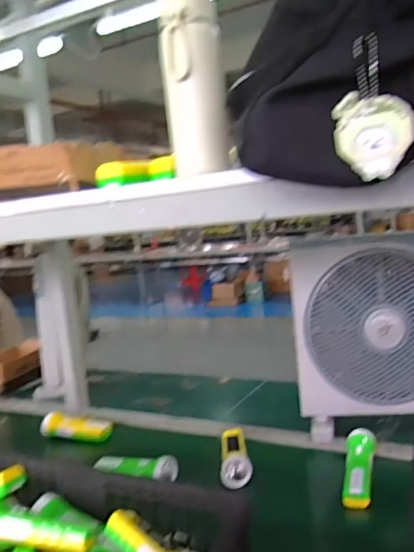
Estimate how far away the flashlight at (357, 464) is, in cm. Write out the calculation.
Opposite edges: (362, 428), (356, 509)
Physical size ≈ 15.0 cm
Apparent size = sqrt((362 - 356)^2 + (509 - 428)^2) = 81 px
Focal length ≈ 470 px
Distance from the camera = focal length * physical size / apparent size = 470 * 15.0 / 81 = 87.0 cm
